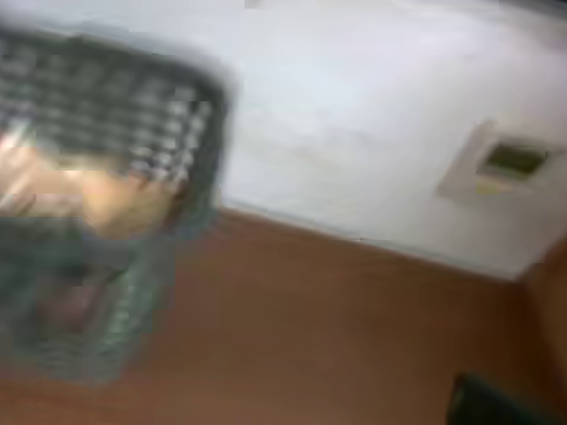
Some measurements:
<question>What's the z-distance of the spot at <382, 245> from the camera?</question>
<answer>83.3 cm</answer>
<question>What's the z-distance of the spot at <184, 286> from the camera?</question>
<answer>63.3 cm</answer>
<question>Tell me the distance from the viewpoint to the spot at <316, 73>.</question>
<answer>63.3 cm</answer>
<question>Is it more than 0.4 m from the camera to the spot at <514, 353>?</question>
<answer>yes</answer>
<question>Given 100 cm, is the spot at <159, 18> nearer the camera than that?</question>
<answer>yes</answer>
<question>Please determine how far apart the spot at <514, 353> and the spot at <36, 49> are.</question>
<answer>76.6 cm</answer>
